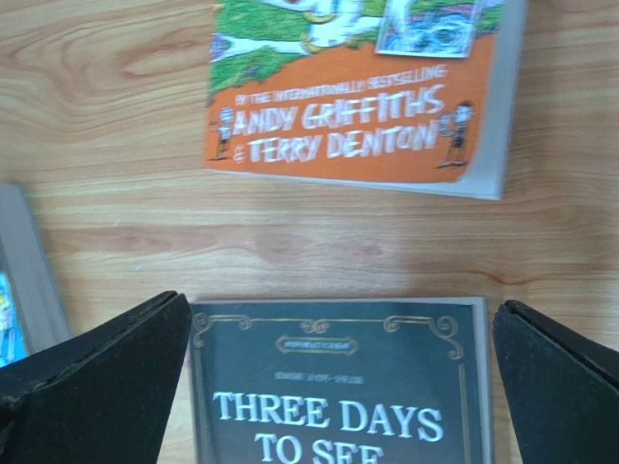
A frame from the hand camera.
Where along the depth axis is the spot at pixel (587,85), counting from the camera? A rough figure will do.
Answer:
Approx. 20 cm.
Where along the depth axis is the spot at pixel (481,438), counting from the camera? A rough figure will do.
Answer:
Approx. 20 cm.
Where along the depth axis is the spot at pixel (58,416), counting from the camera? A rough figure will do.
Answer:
Approx. 9 cm.
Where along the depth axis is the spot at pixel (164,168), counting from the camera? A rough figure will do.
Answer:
Approx. 28 cm.
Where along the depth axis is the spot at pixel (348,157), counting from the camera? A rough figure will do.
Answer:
Approx. 20 cm.
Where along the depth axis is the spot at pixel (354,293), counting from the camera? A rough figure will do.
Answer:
Approx. 24 cm.
